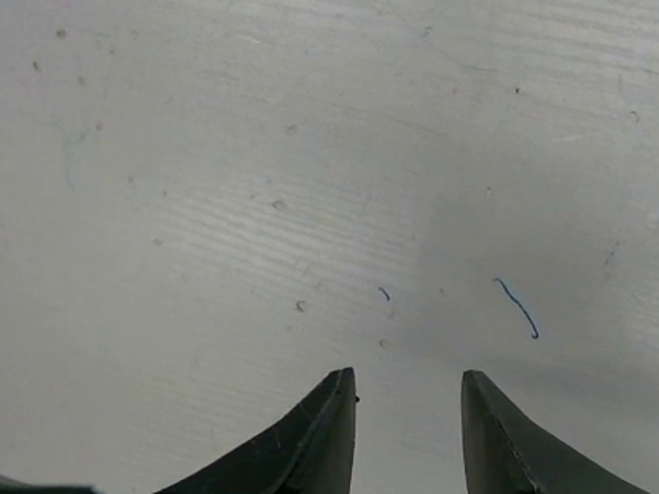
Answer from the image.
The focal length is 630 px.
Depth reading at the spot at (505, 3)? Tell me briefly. Its depth is about 0.182 m.
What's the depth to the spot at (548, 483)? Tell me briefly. I'd say 0.075 m.
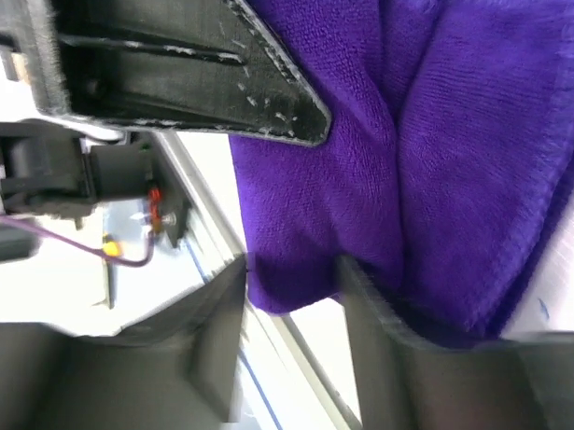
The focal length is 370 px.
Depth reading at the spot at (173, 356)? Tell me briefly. Its depth is about 0.062 m.
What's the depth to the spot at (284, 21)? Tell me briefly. I'd say 0.113 m.
